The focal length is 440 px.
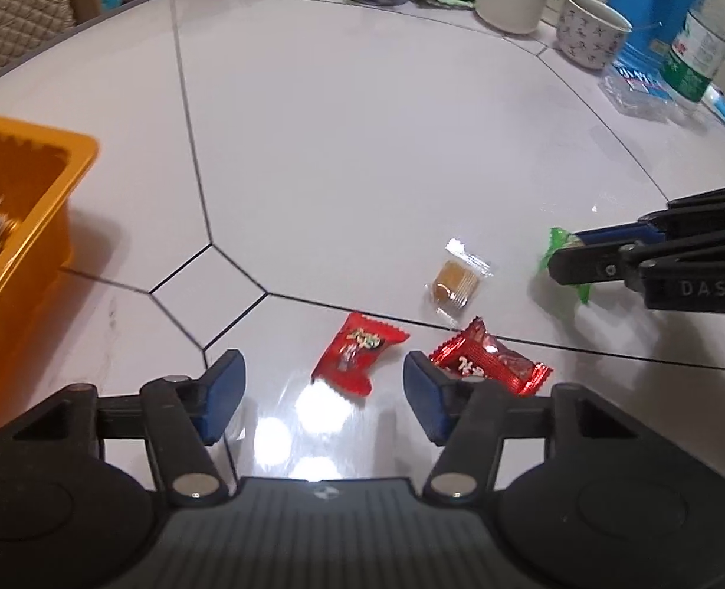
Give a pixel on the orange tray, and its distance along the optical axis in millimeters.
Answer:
(42,144), 169 millimeters

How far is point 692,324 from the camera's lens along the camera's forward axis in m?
0.26

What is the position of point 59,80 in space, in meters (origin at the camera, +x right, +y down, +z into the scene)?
(-0.273, -0.189, 0.294)

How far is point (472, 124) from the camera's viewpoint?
32.0 centimetres

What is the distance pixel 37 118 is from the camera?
26.7cm

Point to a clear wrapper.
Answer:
[456, 280]

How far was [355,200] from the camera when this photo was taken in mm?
264

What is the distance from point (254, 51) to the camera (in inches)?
13.29

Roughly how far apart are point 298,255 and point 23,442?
18.8 centimetres

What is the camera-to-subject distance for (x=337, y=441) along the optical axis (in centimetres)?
19.3

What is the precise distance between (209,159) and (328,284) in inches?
4.72

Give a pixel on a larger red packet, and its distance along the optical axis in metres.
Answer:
(490, 364), 0.204 metres

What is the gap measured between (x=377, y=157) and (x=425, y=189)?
40 millimetres

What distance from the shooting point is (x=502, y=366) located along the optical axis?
0.20 m

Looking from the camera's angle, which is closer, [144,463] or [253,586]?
[253,586]

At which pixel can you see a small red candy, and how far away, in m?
[358,352], 0.194 m

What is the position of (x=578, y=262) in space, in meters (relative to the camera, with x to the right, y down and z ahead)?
(0.104, -0.013, 0.193)

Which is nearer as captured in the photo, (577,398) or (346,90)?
(577,398)

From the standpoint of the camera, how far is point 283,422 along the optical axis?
7.60 inches

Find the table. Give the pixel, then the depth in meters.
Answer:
[395, 114], 0.313 meters

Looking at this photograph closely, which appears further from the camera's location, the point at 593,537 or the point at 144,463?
the point at 144,463

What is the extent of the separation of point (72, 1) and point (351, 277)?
1.00 meters
